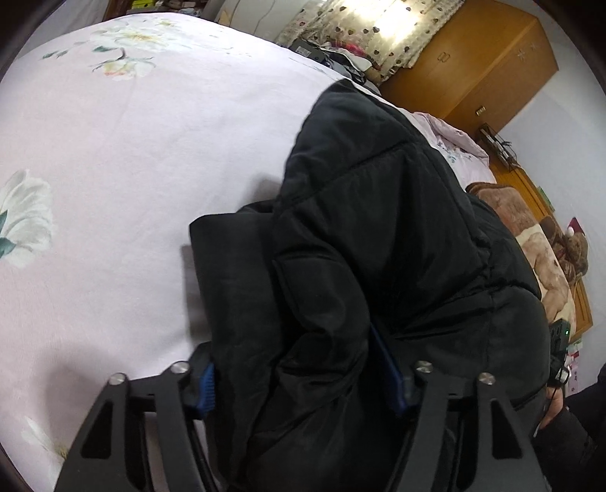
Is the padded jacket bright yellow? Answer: No, the padded jacket is black.
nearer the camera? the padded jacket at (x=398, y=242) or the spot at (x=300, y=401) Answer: The spot at (x=300, y=401).
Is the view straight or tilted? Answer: Tilted, with wide-angle distortion.
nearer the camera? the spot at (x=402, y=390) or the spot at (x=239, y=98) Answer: The spot at (x=402, y=390).
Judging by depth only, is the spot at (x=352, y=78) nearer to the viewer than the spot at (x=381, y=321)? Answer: No.
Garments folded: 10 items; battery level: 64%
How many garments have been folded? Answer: 10 items have been folded.
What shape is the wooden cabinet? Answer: The wooden cabinet is boxy and rectangular.
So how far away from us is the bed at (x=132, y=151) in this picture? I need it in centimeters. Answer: 10.5 cm.
